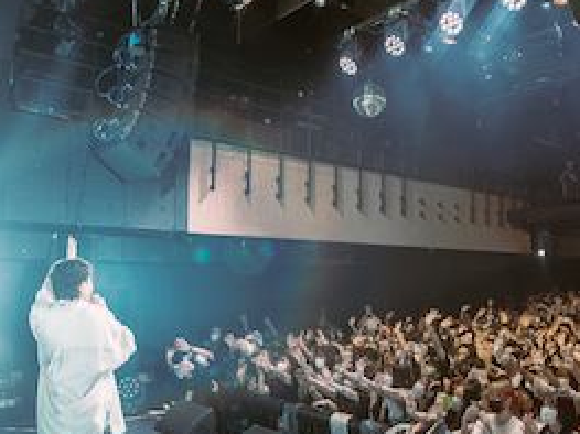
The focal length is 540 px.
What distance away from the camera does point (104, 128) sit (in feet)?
22.3

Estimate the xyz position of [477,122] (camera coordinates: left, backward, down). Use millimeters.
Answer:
(-4314, -11837, -2147)

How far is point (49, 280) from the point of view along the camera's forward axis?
308 cm

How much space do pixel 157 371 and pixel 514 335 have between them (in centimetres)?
545

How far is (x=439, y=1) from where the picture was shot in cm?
583

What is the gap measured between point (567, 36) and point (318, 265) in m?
6.10

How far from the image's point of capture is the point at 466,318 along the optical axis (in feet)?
39.0

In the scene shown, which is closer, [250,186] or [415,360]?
[415,360]

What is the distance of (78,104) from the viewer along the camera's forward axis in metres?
7.37

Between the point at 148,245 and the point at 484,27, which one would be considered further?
the point at 148,245

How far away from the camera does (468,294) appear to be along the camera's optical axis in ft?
42.4

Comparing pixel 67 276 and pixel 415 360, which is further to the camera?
pixel 415 360

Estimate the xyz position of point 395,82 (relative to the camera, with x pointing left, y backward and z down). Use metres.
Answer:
(-2.15, -10.50, -2.65)

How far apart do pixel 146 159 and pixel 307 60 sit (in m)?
4.13

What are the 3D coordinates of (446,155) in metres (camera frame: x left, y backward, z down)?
(-3.55, -11.69, -1.37)

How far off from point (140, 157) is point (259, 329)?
4.72 m

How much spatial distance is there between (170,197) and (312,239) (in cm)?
241

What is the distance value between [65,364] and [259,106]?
21.6 feet

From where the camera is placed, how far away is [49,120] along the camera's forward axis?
23.6ft

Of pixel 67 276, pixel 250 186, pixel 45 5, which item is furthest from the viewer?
pixel 250 186

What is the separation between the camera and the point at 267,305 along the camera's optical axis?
33.8 ft

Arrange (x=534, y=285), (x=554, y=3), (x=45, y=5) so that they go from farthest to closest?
(x=534, y=285), (x=45, y=5), (x=554, y=3)

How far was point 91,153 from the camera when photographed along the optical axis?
7330 mm
